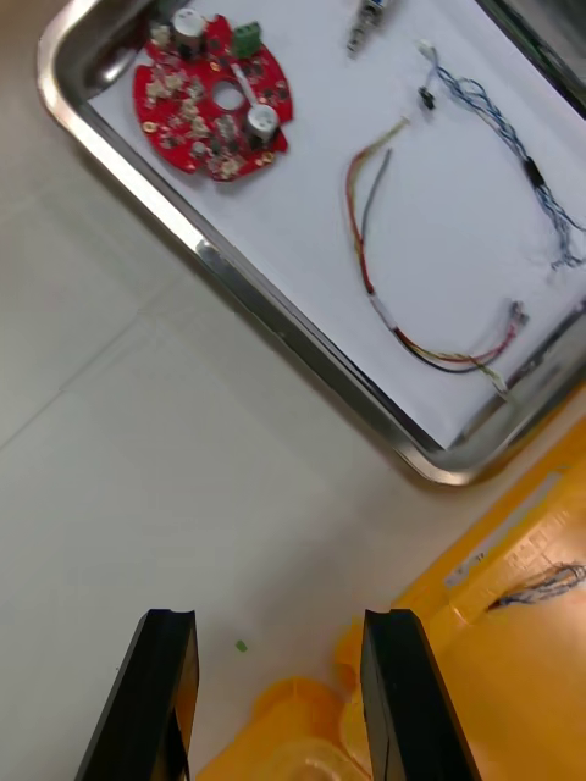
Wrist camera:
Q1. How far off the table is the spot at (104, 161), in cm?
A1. 1.6

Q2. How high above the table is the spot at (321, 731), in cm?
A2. 5.7

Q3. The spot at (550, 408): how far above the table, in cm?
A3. 2.8

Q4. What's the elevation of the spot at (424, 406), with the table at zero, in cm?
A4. 0.0

